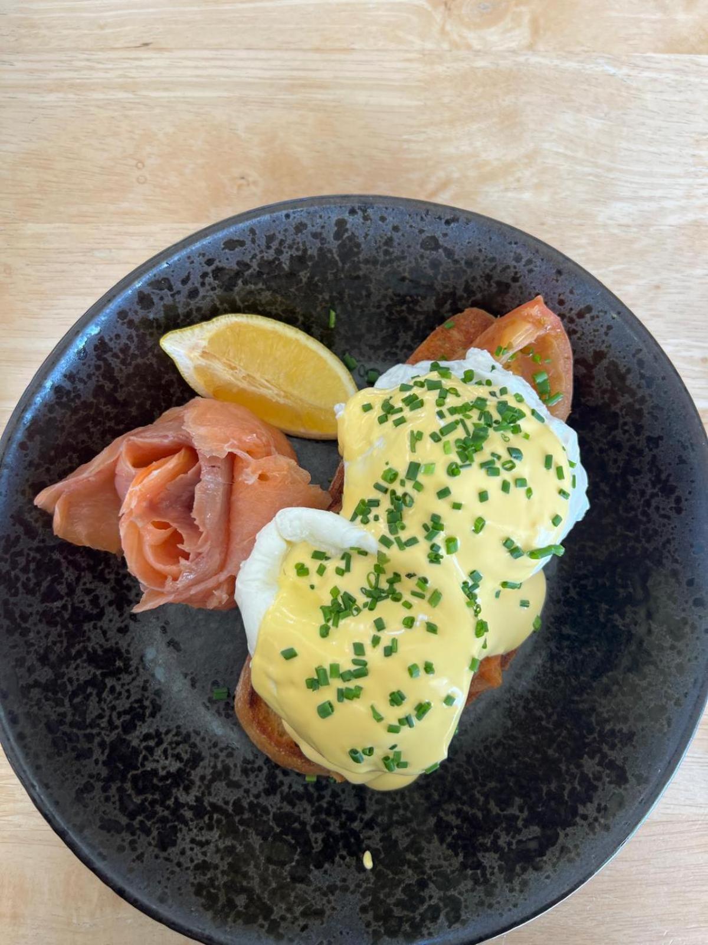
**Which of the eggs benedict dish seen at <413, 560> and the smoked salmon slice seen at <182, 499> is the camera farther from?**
smoked salmon slice

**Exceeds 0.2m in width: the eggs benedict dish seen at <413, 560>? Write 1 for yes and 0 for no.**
0

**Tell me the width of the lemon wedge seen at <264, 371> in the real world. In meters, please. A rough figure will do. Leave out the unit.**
0.04

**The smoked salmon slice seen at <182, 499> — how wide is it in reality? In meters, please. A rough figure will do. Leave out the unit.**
0.07

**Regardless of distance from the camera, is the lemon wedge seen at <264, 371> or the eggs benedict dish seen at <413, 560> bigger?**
eggs benedict dish

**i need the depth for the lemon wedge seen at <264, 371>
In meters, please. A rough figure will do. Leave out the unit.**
0.33

